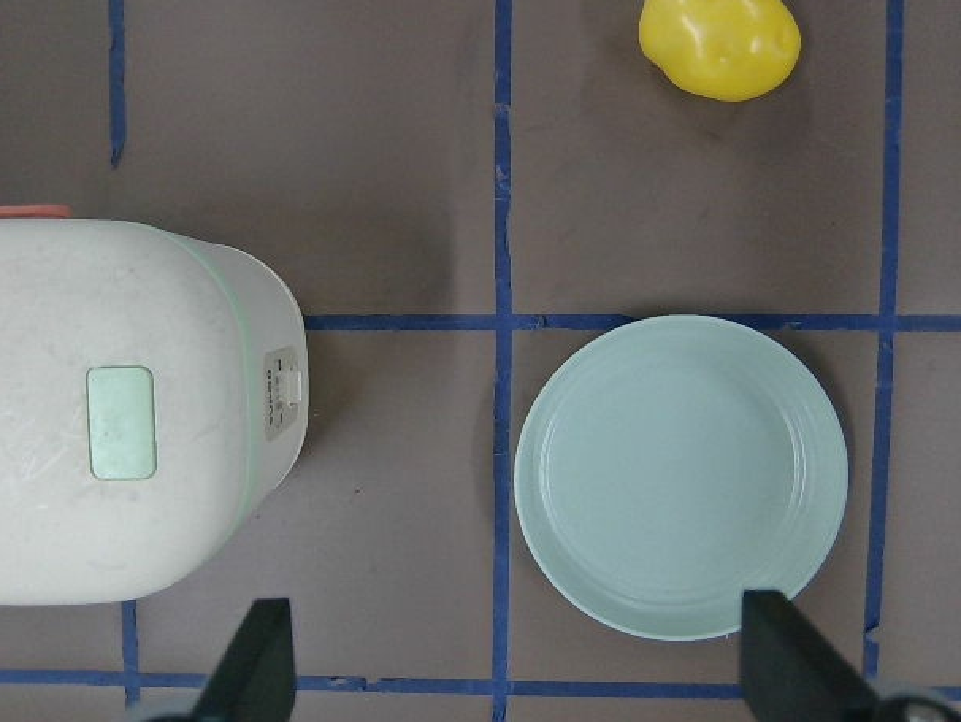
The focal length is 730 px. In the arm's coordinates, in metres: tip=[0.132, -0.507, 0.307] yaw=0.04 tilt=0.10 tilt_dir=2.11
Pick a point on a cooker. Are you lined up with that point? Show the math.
Cooker: pixel (91, 422)
Spot straight below the gripper: (500, 428)
Error right in the image ≈ -0.163 m
Error up in the image ≈ 0.029 m
Image right, in the arm's axes = (cos(yaw), sin(yaw)) = (cos(0.04), sin(0.04)) = (0.999, 0.040)
Image up, in the arm's axes = (-sin(yaw), cos(yaw)) = (-0.040, 0.999)
Move = error right * image right + error up * image up = -0.163 * (0.999, 0.040) + 0.029 * (-0.040, 0.999) = (-0.164, 0.022) m
Goal = tip + move = (0.132, -0.507) + (-0.164, 0.022) = (-0.032, -0.485) m
Length of the move = sqrt((-0.164)^2 + 0.022^2) = 0.165 m
Lined up (within 0.02 m)? 0.165 >= 0.02, so no
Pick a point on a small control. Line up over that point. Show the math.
Small control: pixel (283, 395)
Spot straight below the gripper: (500, 428)
Error right in the image ≈ -0.113 m
Error up in the image ≈ 0.031 m
Image right, in the arm's axes = (cos(yaw), sin(yaw)) = (cos(0.04), sin(0.04)) = (0.999, 0.040)
Image up, in the arm's axes = (-sin(yaw), cos(yaw)) = (-0.040, 0.999)
Move = error right * image right + error up * image up = -0.113 * (0.999, 0.040) + 0.031 * (-0.040, 0.999) = (-0.114, 0.026) m
Goal = tip + move = (0.132, -0.507) + (-0.114, 0.026) = (0.018, -0.481) m
Length of the move = sqrt((-0.114)^2 + 0.026^2) = 0.117 m
Lined up before moving (within 0.02 m)? 0.117 >= 0.02, so no
